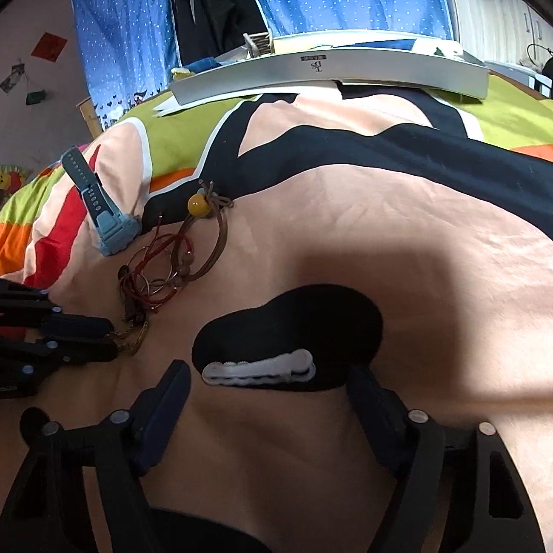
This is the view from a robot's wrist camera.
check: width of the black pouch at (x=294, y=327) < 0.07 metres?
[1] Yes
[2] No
1
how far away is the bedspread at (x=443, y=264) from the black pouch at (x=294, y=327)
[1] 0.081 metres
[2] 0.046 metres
1
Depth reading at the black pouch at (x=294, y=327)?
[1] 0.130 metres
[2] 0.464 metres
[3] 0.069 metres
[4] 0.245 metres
1
